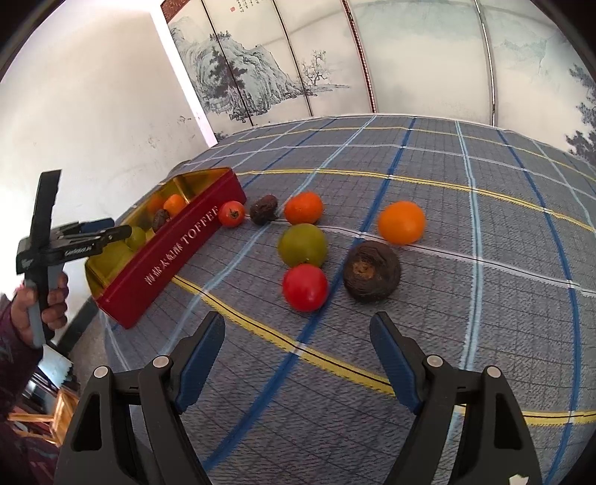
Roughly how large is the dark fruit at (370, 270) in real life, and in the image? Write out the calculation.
True span ≈ 3.9 cm
Endpoints: (367, 241), (375, 301)
Span in the image = sqrt((375 - 367)^2 + (301 - 241)^2) = 61 px
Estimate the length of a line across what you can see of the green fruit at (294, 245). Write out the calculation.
True span ≈ 3.7 cm
Endpoints: (277, 245), (327, 245)
Span in the image = 327 - 277 = 50 px
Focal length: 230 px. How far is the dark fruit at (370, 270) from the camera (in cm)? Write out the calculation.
Distance = focal length * true span / span in the image = 230 * 3.9 / 61 = 14.7 cm
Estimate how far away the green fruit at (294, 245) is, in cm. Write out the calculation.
Distance = focal length * true span / span in the image = 230 * 3.7 / 50 = 17.0 cm
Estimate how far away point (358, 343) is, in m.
0.127
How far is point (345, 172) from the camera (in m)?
0.280
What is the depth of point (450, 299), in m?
0.125
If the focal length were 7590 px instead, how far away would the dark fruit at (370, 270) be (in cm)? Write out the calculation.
Distance = focal length * true span / span in the image = 7590 * 3.9 / 61 = 485.3 cm
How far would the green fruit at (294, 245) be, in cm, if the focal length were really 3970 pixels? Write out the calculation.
Distance = focal length * true span / span in the image = 3970 * 3.7 / 50 = 293.8 cm
